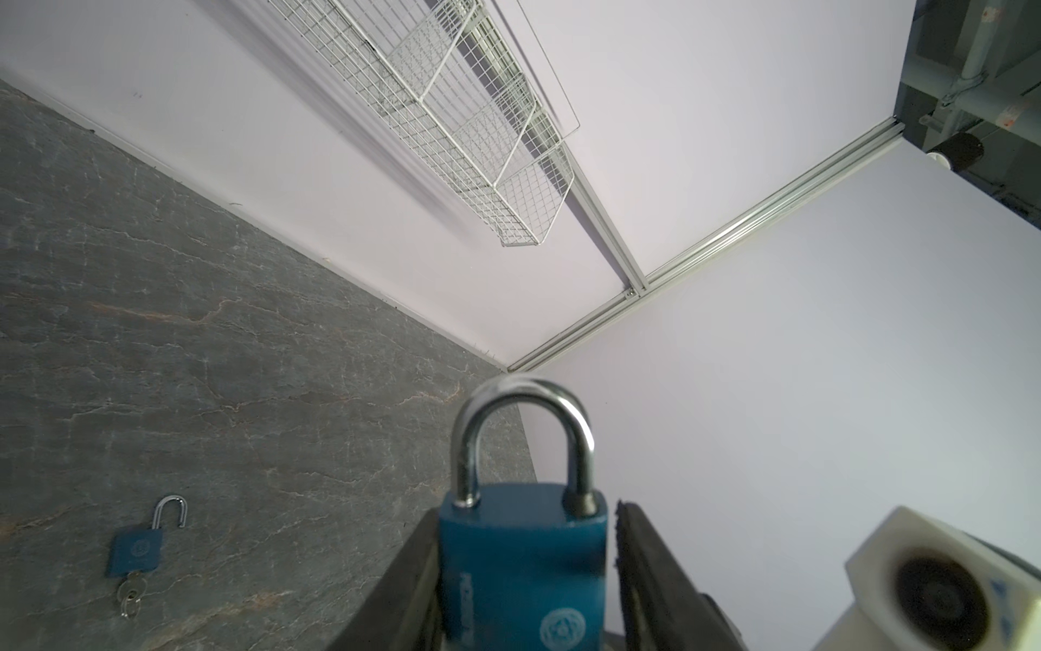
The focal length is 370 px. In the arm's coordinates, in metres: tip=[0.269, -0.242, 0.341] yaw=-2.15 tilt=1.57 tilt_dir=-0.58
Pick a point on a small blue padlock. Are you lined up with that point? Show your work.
Small blue padlock: pixel (135, 546)
Where the gripper would land if it went straight down: (524, 532)
Offset right in the picture ≈ -0.032 m
Offset up in the picture ≈ 0.105 m, ignoring height (the point only appears below the landing spot because of the viewpoint)
Picture right, in the arm's axes = (cos(yaw), sin(yaw)) = (cos(-2.15), sin(-2.15)) = (-0.547, -0.837)
Picture up, in the arm's axes = (-sin(yaw), cos(yaw)) = (0.837, -0.547)
Move = offset right × picture right + offset up × picture up = -0.032 × (-0.547, -0.837) + 0.105 × (0.837, -0.547) = (0.105, -0.031) m
Target = tip + move = (0.269, -0.242) + (0.105, -0.031) = (0.374, -0.273) m
Distance to move = √(0.105² + (-0.031)²) = 0.109 m
Lined up (within 0.02 m)? 0.109 ≥ 0.02, so no
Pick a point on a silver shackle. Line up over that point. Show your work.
Silver shackle: pixel (507, 389)
Where the gripper would land if it went straight down: (524, 532)
Offset right in the picture ≈ -0.031 m
Offset up in the picture ≈ 0.009 m
Picture right, in the arm's axes = (cos(yaw), sin(yaw)) = (cos(-2.15), sin(-2.15)) = (-0.547, -0.837)
Picture up, in the arm's axes = (-sin(yaw), cos(yaw)) = (0.837, -0.547)
Move = offset right × picture right + offset up × picture up = -0.031 × (-0.547, -0.837) + 0.009 × (0.837, -0.547) = (0.024, 0.021) m
Target = tip + move = (0.269, -0.242) + (0.024, 0.021) = (0.293, -0.221) m
Distance to move = √(0.024² + 0.021²) = 0.032 m
Lined up before the move (within 0.02 m)? 0.032 ≥ 0.02, so no
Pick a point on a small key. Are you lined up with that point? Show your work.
Small key: pixel (132, 588)
Where the gripper would land if it went straight down: (524, 532)
Offset right in the picture ≈ -0.015 m
Offset up in the picture ≈ 0.088 m, ignoring height (the point only appears below the landing spot because of the viewpoint)
Picture right, in the arm's axes = (cos(yaw), sin(yaw)) = (cos(-2.15), sin(-2.15)) = (-0.547, -0.837)
Picture up, in the arm's axes = (-sin(yaw), cos(yaw)) = (0.837, -0.547)
Move = offset right × picture right + offset up × picture up = -0.015 × (-0.547, -0.837) + 0.088 × (0.837, -0.547) = (0.082, -0.036) m
Target = tip + move = (0.269, -0.242) + (0.082, -0.036) = (0.351, -0.278) m
Distance to move = √(0.082² + (-0.036)²) = 0.090 m
Lined up (within 0.02 m)? 0.090 ≥ 0.02, so no
